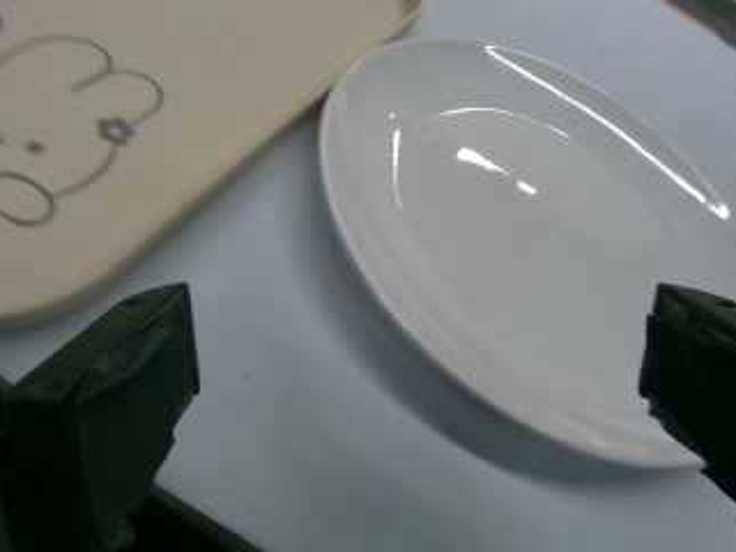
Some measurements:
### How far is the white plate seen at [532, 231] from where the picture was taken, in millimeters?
209 millimeters

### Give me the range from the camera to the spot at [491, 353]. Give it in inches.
6.5 inches

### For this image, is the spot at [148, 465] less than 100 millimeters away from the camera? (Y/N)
Y

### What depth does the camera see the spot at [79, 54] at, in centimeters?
18.0 centimeters

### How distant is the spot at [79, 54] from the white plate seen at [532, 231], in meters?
0.186 meters

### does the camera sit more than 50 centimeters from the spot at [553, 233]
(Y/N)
N

